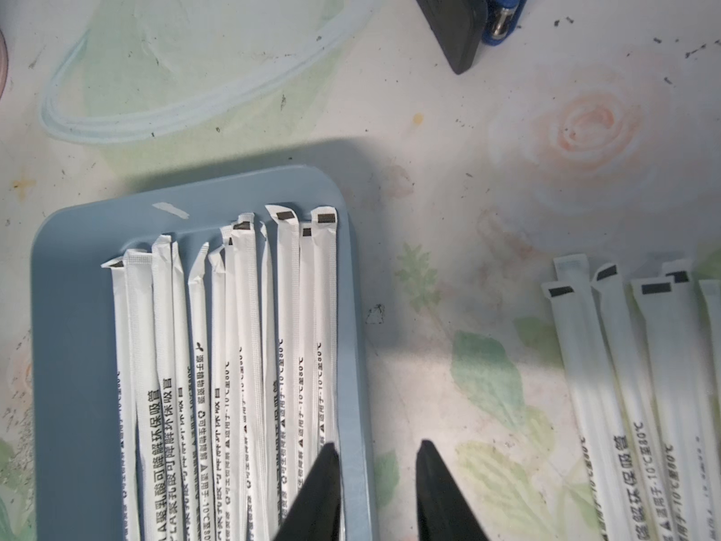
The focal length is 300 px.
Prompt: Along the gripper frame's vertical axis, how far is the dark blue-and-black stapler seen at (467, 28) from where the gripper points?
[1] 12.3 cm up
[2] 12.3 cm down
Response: 1

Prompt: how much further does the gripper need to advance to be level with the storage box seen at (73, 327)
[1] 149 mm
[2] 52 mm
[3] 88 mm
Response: 3

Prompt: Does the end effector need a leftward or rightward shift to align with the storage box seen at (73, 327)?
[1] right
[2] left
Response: 2

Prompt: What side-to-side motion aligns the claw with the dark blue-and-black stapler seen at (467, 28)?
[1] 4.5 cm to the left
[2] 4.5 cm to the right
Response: 2

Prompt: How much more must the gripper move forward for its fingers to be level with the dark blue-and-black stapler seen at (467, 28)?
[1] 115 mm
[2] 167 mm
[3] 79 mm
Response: 1

